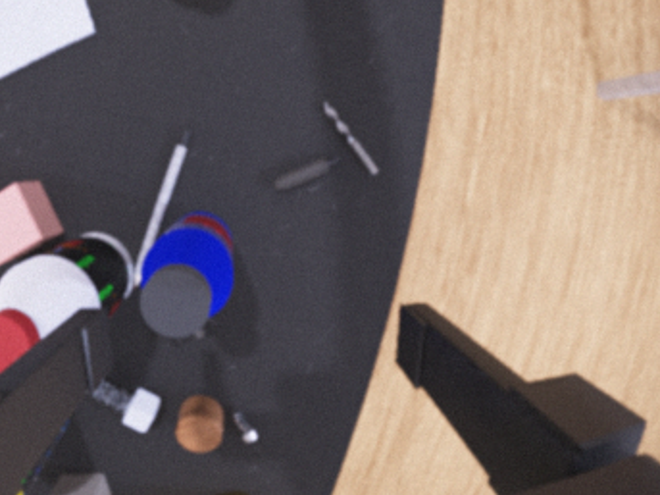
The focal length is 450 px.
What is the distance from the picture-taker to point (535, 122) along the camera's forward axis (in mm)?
1413

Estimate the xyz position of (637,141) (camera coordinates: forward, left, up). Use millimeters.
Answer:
(1540, -1286, 404)

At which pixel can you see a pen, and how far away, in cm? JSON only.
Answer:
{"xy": [162, 199], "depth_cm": 31.2}

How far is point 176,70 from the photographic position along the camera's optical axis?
30.4cm

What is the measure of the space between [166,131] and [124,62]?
0.065 metres

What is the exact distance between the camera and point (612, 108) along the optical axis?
1.487 meters

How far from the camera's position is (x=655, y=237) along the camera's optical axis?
5.380 ft

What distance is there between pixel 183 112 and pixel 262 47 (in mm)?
78

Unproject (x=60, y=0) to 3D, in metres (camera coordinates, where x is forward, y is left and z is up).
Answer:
(0.269, 0.202, 0.194)

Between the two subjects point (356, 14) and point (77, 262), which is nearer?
point (77, 262)

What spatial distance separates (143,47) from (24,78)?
102 mm

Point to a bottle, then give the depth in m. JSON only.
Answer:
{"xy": [52, 295], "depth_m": 0.195}

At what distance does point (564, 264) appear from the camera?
153.2 centimetres

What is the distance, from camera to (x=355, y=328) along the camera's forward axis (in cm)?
36.9

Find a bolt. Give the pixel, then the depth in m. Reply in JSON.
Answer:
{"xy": [133, 405], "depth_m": 0.310}

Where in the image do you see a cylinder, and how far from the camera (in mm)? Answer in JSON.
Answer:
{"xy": [199, 424], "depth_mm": 319}

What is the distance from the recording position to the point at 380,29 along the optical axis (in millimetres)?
332

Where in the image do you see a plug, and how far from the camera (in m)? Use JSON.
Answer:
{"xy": [304, 174], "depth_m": 0.328}

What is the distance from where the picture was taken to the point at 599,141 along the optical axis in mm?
1490

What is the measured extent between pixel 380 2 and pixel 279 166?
0.159 metres
